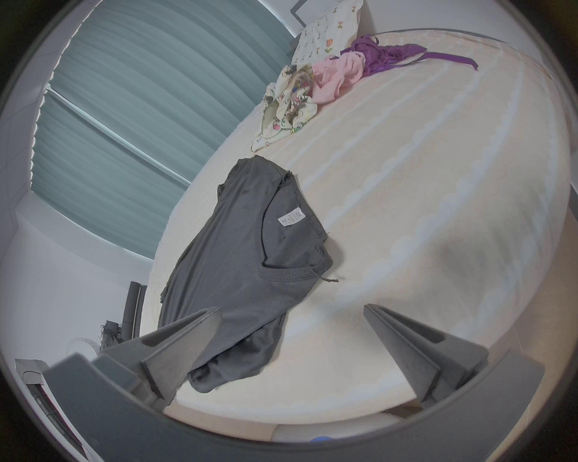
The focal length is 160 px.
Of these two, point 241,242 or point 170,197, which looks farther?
point 170,197

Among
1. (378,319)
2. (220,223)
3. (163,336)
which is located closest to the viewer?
(163,336)

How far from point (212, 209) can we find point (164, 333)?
0.445 metres

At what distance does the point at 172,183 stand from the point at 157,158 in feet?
1.055

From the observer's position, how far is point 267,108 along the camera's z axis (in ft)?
1.056

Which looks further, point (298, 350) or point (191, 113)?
point (191, 113)

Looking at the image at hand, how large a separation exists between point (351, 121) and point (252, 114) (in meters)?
0.965

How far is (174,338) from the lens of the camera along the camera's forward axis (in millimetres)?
47

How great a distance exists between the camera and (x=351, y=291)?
0.122 metres

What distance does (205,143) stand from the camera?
4.268 ft

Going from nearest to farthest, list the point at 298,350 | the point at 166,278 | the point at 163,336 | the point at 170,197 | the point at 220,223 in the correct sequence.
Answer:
the point at 163,336, the point at 298,350, the point at 220,223, the point at 166,278, the point at 170,197

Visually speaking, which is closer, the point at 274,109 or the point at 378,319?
the point at 378,319

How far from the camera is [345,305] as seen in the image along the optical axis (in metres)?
0.119

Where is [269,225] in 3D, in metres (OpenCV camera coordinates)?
(-0.028, -0.008, 0.227)

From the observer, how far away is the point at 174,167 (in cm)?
133.1

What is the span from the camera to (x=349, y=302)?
11.8 cm

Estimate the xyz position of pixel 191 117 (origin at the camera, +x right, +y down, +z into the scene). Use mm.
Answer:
(-895, -1041, 1085)

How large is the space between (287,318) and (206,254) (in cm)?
24.9

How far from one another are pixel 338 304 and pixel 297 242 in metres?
0.078

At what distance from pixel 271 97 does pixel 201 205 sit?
446 mm

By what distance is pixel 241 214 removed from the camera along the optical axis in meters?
0.289

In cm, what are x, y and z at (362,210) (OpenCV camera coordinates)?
(7.4, -2.0, 14.7)

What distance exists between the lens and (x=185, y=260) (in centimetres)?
40.4
